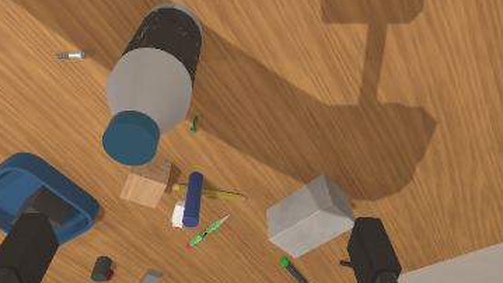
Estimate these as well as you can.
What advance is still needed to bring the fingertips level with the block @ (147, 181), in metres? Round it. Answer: About 0.22 m.
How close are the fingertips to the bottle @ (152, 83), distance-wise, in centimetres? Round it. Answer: About 12 cm.
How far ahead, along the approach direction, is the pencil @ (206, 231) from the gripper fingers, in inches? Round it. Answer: About 10 in.
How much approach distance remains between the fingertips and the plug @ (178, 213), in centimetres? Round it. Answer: About 25 cm.
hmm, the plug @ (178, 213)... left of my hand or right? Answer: Left.
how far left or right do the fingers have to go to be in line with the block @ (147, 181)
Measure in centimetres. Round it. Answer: Left by 9 cm.
